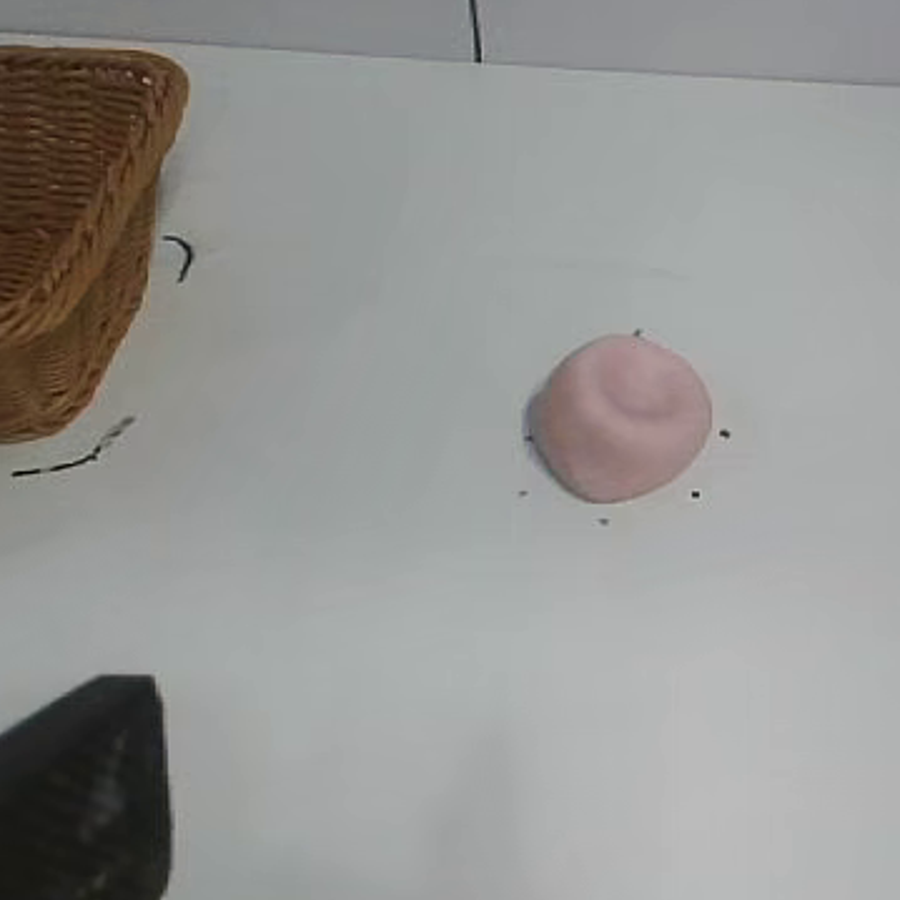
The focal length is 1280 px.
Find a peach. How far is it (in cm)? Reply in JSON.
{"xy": [622, 417], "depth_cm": 46.3}
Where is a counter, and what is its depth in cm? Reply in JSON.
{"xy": [883, 698], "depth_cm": 41.6}
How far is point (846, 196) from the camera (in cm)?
62.5
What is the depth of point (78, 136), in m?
0.558
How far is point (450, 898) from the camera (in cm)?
36.4
